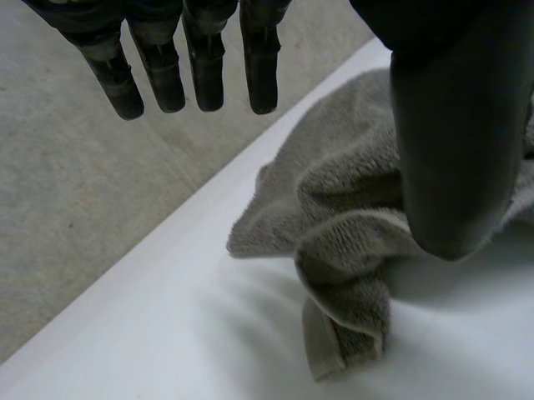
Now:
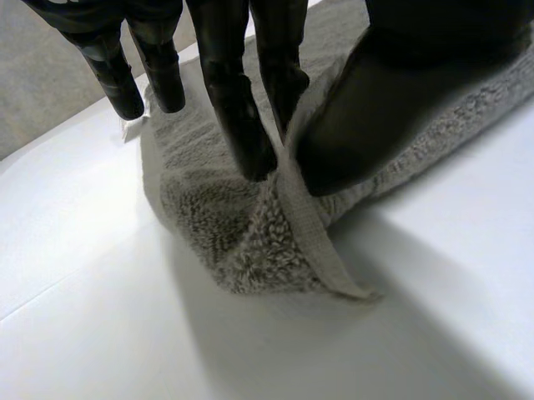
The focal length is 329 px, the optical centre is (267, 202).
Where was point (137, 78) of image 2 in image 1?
[101, 279]
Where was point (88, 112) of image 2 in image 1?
[43, 339]
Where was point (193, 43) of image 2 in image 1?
[159, 225]
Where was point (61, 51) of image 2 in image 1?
[8, 274]
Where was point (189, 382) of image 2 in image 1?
out of view
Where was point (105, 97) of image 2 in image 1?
[65, 310]
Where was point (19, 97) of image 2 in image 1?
out of view
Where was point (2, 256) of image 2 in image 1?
out of view
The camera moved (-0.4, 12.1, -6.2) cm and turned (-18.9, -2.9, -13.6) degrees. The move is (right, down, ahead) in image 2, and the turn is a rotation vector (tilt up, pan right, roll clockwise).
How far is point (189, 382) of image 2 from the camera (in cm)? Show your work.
Match in image 1: out of view, so can't triangulate
Depth: about 15.3 cm
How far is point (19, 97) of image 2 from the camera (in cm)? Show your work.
Match in image 1: out of view, so can't triangulate
Depth: about 58.9 cm
